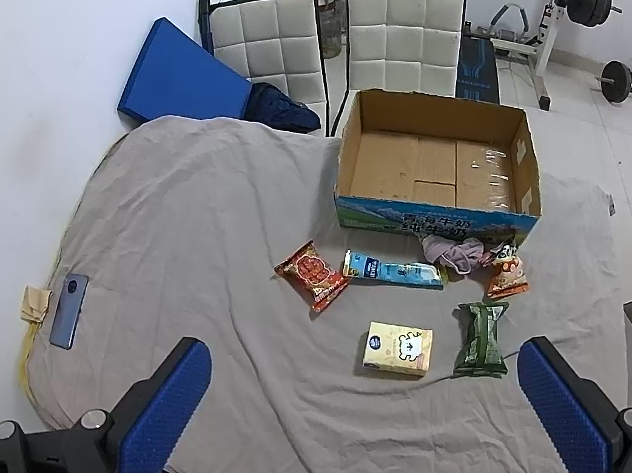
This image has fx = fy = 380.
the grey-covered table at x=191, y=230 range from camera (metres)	0.558
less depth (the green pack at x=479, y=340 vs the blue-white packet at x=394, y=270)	green pack
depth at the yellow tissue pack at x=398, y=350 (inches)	17.5
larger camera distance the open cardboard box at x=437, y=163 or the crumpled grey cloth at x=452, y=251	open cardboard box
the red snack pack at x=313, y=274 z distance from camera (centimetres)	51.4
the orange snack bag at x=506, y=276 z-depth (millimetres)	497
